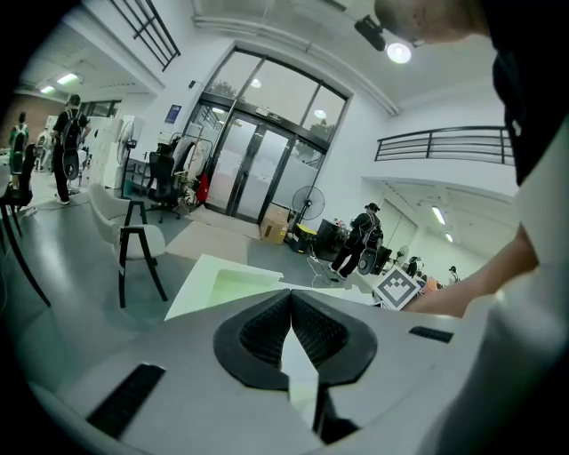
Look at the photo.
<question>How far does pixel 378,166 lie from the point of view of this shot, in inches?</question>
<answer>120.2</answer>
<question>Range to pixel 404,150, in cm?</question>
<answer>243.9</answer>
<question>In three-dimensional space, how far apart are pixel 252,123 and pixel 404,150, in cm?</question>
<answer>378.8</answer>
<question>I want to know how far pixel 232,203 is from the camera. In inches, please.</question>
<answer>124.3</answer>
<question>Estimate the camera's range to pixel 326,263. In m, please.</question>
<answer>2.905</answer>
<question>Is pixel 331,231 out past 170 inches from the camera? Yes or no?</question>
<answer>no</answer>
